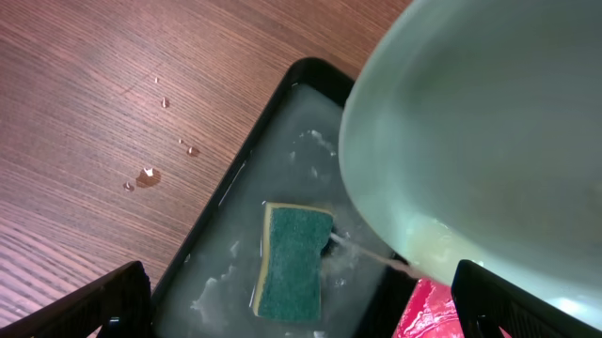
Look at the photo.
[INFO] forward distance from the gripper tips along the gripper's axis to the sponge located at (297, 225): 13.3 centimetres.
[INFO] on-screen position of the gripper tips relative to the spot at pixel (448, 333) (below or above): Above.
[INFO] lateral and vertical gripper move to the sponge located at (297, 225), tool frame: Left 0.2 centimetres and down 7.9 centimetres.
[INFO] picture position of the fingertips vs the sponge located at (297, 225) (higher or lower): Lower.
